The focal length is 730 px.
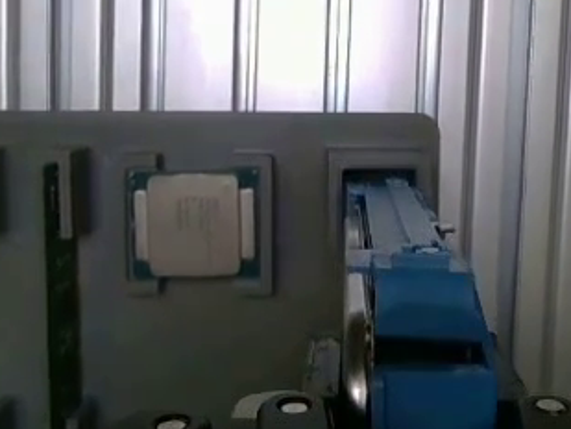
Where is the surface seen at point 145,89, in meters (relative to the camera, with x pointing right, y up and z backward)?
(-0.059, 0.053, -0.314)

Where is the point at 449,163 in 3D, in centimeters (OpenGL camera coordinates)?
(7.2, 2.2, -31.2)

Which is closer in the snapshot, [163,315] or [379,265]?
[379,265]

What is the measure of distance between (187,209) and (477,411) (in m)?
0.196

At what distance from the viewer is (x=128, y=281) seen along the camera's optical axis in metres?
0.314

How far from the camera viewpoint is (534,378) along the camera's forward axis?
0.324 m

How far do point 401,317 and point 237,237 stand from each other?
0.570 feet

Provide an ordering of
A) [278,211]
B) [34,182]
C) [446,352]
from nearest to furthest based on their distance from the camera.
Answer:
[446,352], [34,182], [278,211]

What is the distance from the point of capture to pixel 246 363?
0.324m

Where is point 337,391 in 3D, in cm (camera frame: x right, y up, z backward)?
(1.0, -3.2, -13.7)

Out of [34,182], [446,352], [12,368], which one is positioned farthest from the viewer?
[12,368]

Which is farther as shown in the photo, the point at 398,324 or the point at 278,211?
the point at 278,211

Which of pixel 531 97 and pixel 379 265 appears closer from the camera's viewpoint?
pixel 379 265

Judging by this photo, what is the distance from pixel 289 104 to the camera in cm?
31.1

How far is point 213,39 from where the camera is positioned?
309 millimetres

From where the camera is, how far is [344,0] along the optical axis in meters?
0.304

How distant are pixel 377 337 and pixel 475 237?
0.199 m

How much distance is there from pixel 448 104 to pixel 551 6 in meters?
0.061

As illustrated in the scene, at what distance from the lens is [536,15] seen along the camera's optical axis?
0.299 m

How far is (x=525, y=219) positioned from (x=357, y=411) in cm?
20.8

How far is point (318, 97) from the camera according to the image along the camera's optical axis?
0.310 metres

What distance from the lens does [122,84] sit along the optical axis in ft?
1.031

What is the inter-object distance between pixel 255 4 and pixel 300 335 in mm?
143
